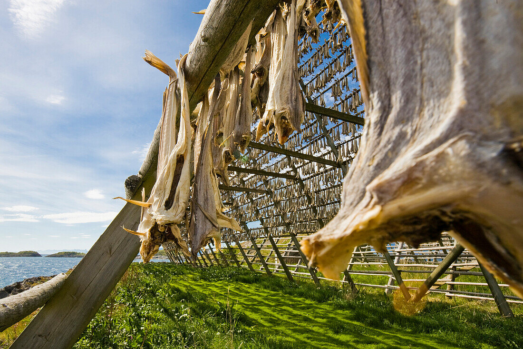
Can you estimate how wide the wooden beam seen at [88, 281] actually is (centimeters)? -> roughly 17.4 centimeters
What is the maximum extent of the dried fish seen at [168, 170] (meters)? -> Roughly 0.582 meters at its longest.
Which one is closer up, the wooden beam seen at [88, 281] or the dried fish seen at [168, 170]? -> The dried fish is nearer the lens.
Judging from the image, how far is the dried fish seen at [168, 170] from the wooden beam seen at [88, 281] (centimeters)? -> Roughly 74.4 centimeters in a straight line.
